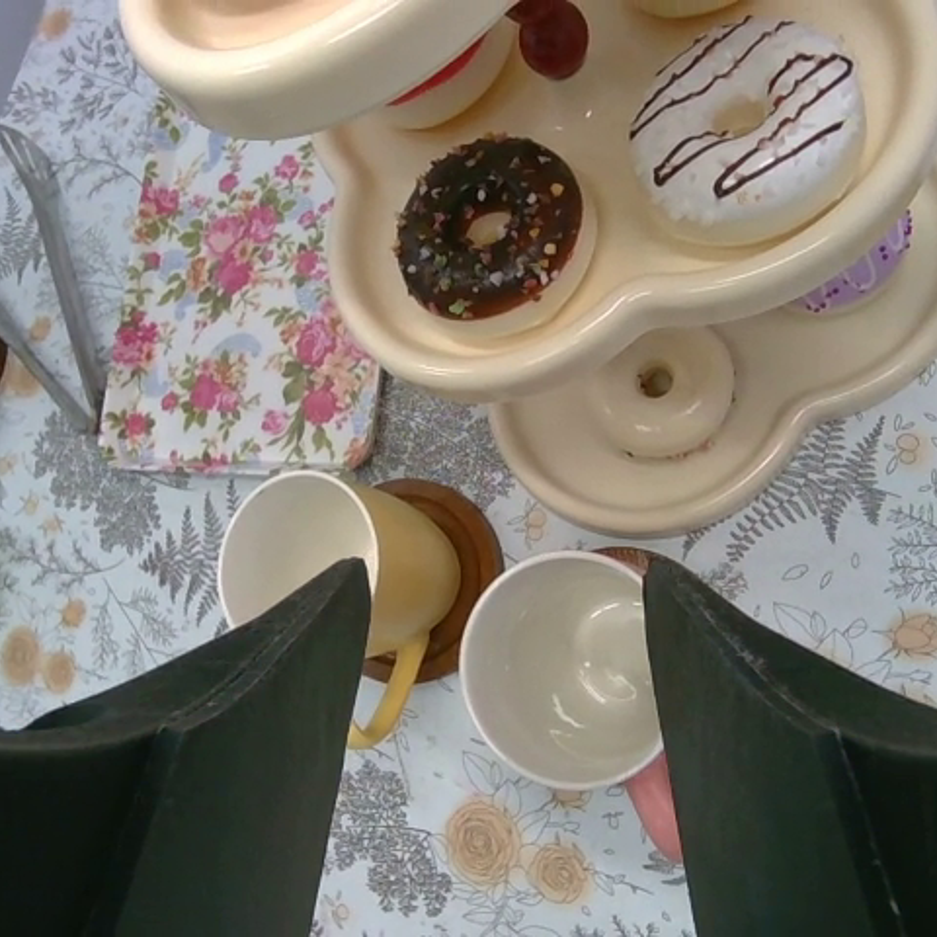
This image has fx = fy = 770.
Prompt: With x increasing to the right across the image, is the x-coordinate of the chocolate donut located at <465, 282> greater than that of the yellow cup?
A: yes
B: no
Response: A

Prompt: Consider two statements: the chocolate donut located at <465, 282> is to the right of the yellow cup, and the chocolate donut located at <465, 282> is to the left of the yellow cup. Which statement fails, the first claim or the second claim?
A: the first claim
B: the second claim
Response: B

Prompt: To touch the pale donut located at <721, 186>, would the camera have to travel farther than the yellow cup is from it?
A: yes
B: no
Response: B

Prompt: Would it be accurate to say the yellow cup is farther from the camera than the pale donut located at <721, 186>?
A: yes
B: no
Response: A

